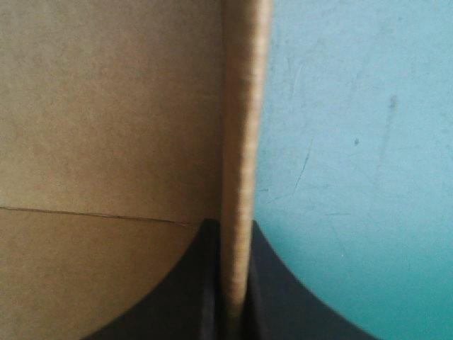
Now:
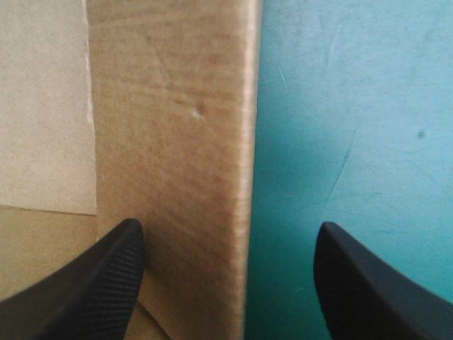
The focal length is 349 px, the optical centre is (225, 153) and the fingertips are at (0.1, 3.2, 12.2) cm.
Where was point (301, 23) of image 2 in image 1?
[274, 62]
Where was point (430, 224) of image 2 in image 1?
[364, 207]
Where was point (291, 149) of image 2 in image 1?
[267, 153]
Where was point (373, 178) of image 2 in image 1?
[325, 174]
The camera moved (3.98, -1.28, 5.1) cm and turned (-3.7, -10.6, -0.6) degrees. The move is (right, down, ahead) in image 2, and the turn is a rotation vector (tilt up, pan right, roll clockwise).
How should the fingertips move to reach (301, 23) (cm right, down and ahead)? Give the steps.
Match in image 1: (274, 62)
Lens distortion: small
Without the rotation = (274, 62) rotated by (3.7, 10.6, 0.6) degrees = (345, 34)
Parallax in x = 345 - 301 = 44 px
Pixels from centre = 345 - 225 = 120 px
Depth = (focal length · move right - pixels from centre · move ahead) / parallax = (349 · 3.98 - 120 · 5.1) / 44 = (1389.02 - 612) / 44 = 777.02 / 44 = 17.7 cm
Right of the camera = (x - centre x) · depth / focal length = (301 - 225) · 17.7 / 349 = 3.9 cm
Down from the camera = (y - centre y) · depth / focal length = (23 - 153) · 17.7 / 349 = -6.6 cm
Offset = (right, down, depth) - fingertips = (3.9, -6.6, 17.7) - (0.1, 3.2, 12.2) = (3.8, -9.8, 5.5) cm
Between the fingers? no
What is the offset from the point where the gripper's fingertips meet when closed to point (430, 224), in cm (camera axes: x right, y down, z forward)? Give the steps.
Match in image 1: (364, 207)
Lens distortion: small
Without the rotation = (364, 207) rotated by (3.7, 10.6, 0.6) degrees = (444, 190)
Parallax in y = 190 - 224 = -34 px
Pixels from centre = 190 - 153 = 37 px
Depth = (focal length · move down - pixels from centre · move ahead) / parallax = (349 · (-1.28) - 37 · 5.1) / (-34) = (-446.72 - 188.7) / (-34) = -635.42 / (-34) = 18.7 cm
Right of the camera = (x - centre x) · depth / focal length = (430 - 225) · 18.7 / 349 = 11.0 cm
Down from the camera = (y - centre y) · depth / focal length = (224 - 153) · 18.7 / 349 = 3.8 cm
Offset = (right, down, depth) - fingertips = (11.0, 3.8, 18.7) - (0.1, 3.2, 12.2) = (10.9, 0.6, 6.5) cm
Between the fingers? no
